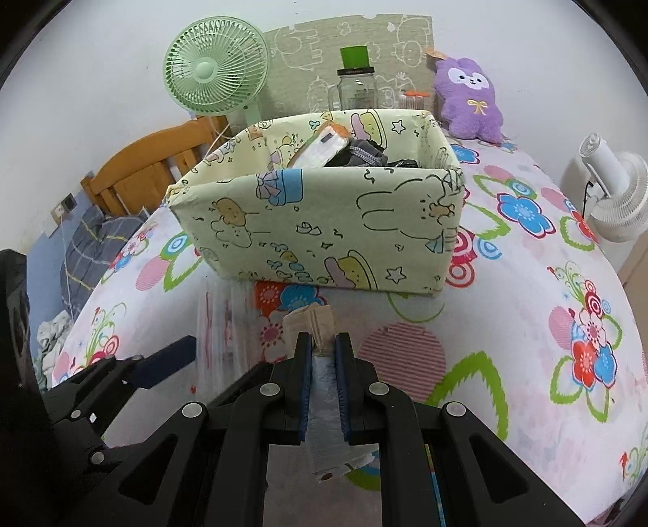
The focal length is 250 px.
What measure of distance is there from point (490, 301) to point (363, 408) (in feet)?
0.468

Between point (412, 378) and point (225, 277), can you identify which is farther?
point (225, 277)

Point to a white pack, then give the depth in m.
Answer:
(324, 148), 0.174 m

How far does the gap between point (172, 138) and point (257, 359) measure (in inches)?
30.27

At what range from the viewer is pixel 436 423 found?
65 mm

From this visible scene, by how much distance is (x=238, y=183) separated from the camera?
128 millimetres

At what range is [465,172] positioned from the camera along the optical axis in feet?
0.928

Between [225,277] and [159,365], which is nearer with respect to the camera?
[159,365]

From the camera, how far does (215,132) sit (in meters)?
0.559

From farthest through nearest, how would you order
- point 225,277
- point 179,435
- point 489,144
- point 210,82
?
point 489,144
point 210,82
point 225,277
point 179,435

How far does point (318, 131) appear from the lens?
0.176 m

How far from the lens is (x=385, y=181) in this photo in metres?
0.109

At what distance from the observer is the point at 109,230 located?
0.735 m

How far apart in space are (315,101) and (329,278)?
54.8 centimetres

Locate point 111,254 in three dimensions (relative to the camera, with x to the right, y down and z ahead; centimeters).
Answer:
(-76.4, -8.4, 66.7)

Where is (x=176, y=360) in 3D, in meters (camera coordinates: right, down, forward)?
(-0.098, 0.055, 0.141)

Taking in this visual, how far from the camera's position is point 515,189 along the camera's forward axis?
244 mm

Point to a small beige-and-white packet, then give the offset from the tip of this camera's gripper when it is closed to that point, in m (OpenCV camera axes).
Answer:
[314,324], offset (-0.005, -0.011, 0.004)

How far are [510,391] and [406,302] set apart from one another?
10.0 cm
